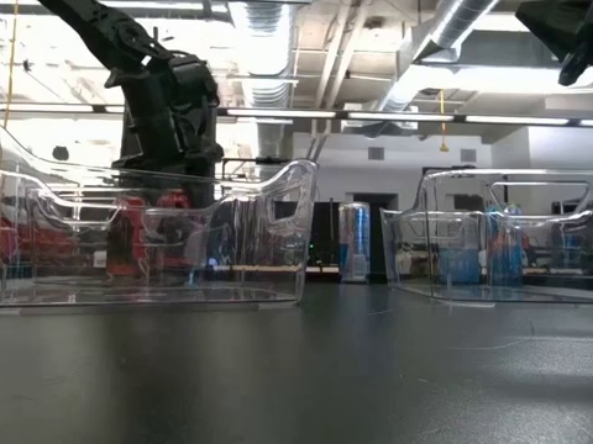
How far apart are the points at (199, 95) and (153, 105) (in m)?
0.08
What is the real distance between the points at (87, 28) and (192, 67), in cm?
14.4
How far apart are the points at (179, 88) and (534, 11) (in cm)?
44.9
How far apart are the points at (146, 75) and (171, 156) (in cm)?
11.3
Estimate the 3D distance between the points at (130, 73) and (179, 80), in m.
0.07
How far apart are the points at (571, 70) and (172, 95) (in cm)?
52.1
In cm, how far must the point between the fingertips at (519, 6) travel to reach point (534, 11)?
2.4
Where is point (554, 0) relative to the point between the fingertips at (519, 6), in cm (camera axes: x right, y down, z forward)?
2.1, 0.8, -2.8
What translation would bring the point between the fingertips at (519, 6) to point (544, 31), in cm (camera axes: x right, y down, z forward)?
2.6, 3.0, -0.4
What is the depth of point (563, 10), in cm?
42.8
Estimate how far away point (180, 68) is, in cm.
59.4
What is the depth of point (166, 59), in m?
0.56
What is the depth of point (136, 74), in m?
0.55
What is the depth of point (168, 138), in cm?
58.3
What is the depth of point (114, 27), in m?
0.53
